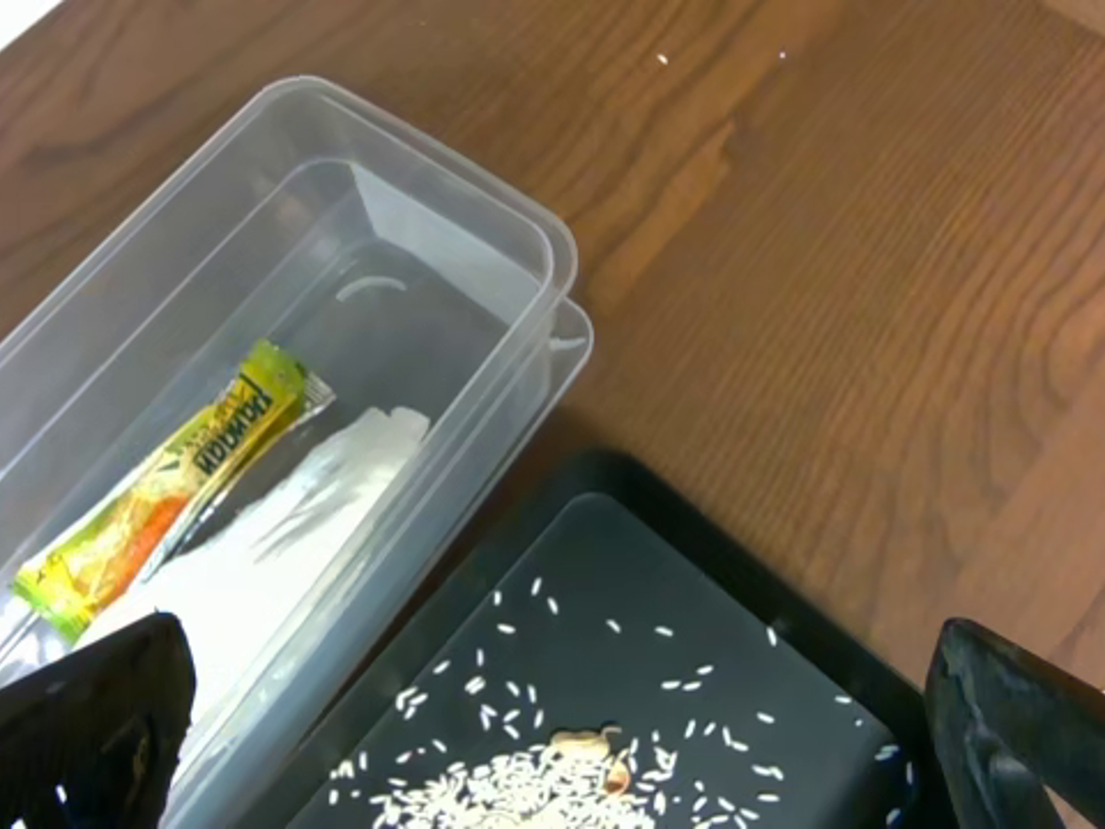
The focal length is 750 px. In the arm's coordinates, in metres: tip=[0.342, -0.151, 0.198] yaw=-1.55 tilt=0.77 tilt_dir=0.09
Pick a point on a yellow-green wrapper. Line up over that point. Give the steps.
Yellow-green wrapper: pixel (166, 498)
Going straight down, the gripper lands at: (584, 679)
Error right in the picture ≈ -0.162 m
Error up in the picture ≈ 0.064 m
Picture right, in the arm's axes = (cos(yaw), sin(yaw)) = (cos(-1.55), sin(-1.55)) = (0.021, -1.000)
Picture up, in the arm's axes = (-sin(yaw), cos(yaw)) = (1.000, 0.021)
Move = error right × picture right + error up × picture up = -0.162 × (0.021, -1.000) + 0.064 × (1.000, 0.021) = (0.061, 0.163) m
Goal = tip + move = (0.342, -0.151) + (0.061, 0.163) = (0.403, 0.012) m
Length of the move = √(0.061² + 0.163²) = 0.174 m
Lined up before the move (within 0.02 m)? 0.174 ≥ 0.02, so no
